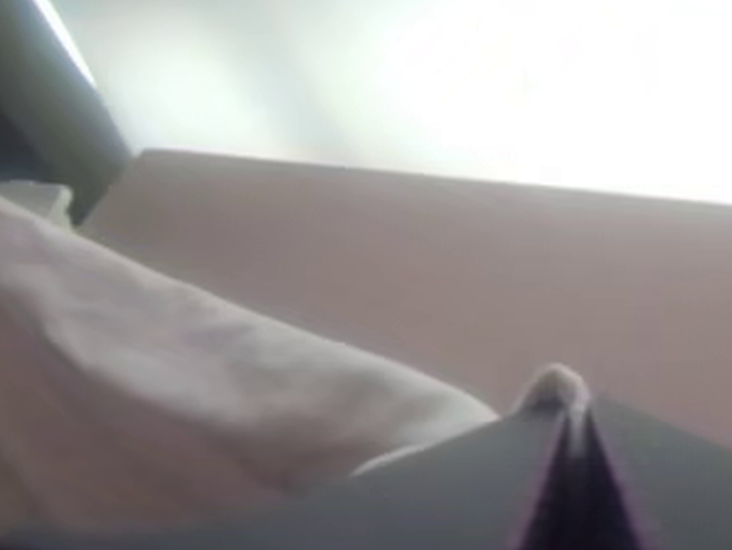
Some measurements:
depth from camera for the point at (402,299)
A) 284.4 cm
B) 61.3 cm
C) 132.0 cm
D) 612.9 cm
B
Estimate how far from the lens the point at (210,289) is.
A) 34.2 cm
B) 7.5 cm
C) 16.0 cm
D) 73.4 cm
D
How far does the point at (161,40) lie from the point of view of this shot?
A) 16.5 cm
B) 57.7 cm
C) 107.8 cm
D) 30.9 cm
C
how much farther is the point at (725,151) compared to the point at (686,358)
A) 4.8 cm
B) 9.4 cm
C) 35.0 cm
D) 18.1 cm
D
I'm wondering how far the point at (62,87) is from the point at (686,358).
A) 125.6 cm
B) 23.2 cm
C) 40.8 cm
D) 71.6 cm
A
